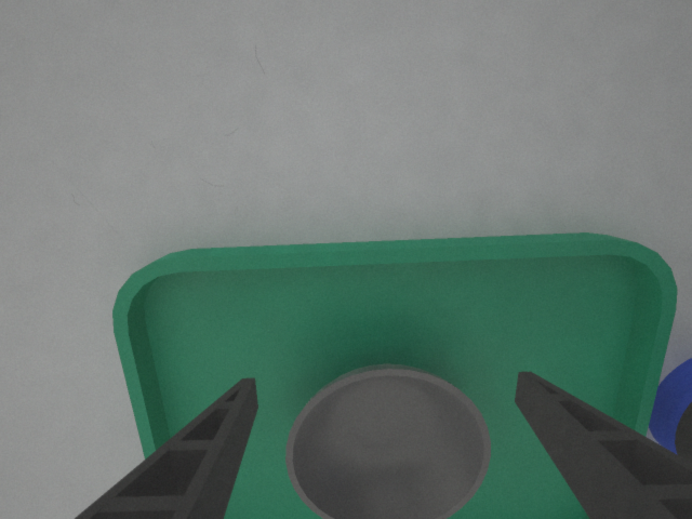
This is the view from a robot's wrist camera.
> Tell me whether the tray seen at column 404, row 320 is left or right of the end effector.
right
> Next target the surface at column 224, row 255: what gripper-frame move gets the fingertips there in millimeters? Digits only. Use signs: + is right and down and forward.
(-64, -49, 18)
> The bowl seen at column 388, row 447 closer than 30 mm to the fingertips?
no
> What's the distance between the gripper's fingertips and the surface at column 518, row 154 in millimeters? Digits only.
109
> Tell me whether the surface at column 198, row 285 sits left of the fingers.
yes
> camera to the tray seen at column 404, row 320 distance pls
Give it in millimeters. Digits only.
155
